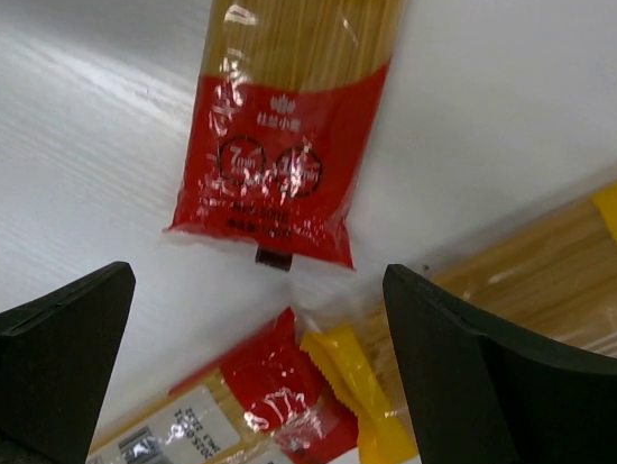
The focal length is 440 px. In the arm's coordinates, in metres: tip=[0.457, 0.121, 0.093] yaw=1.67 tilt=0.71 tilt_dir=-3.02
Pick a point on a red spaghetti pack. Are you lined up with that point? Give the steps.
Red spaghetti pack: at (304, 20)
Spot straight below the gripper: (263, 242)
Offset right in the picture: about 0.016 m
Offset up in the picture: about 0.093 m
Picture right, in the arm's axes = (cos(yaw), sin(yaw)) = (cos(1.67), sin(1.67)) = (-0.099, 0.995)
Picture up, in the arm's axes = (-sin(yaw), cos(yaw)) = (-0.995, -0.099)
Move = offset right * picture right + offset up * picture up = 0.016 * (-0.099, 0.995) + 0.093 * (-0.995, -0.099) = (-0.094, 0.007) m
New position = tip + move = (0.457, 0.121) + (-0.094, 0.007) = (0.363, 0.128) m
Length of the move = sqrt((-0.094)^2 + 0.007^2) = 0.094 m
Lined up (within 0.02 m)? 0.094 >= 0.02, so no
